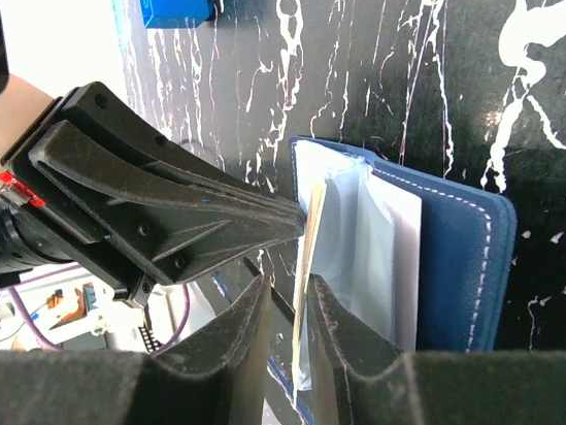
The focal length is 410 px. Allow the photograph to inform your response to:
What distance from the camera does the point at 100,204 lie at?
18.6cm

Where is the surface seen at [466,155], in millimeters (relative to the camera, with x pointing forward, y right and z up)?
(127, 58, 18)

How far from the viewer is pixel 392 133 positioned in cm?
15.5

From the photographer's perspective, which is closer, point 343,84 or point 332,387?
point 332,387

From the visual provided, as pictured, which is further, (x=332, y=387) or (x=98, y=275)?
(x=98, y=275)

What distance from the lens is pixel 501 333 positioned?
0.127 m

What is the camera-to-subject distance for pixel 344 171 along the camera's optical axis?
6.31 inches

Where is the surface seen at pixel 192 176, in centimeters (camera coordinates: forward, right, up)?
(19.7, -4.4, 1.7)

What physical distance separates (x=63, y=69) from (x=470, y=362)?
784 millimetres

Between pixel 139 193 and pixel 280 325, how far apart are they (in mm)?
168

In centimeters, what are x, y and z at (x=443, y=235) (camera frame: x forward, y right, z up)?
(12.0, 4.8, -0.7)

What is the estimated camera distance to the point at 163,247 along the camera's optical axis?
21.1 cm

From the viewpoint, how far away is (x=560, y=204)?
4.10 inches

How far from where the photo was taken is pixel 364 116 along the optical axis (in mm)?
167

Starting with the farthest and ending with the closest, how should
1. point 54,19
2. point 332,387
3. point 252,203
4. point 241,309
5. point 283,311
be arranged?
1. point 54,19
2. point 283,311
3. point 252,203
4. point 241,309
5. point 332,387

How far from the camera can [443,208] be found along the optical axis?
119 millimetres

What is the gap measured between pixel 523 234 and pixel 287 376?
0.792ft

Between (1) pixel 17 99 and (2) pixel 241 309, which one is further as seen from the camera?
(1) pixel 17 99

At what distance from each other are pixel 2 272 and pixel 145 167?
145mm

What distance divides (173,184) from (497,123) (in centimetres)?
13.7

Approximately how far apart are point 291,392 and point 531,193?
250 mm

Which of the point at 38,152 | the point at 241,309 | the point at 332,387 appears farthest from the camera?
the point at 38,152

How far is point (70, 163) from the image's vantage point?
0.550 ft
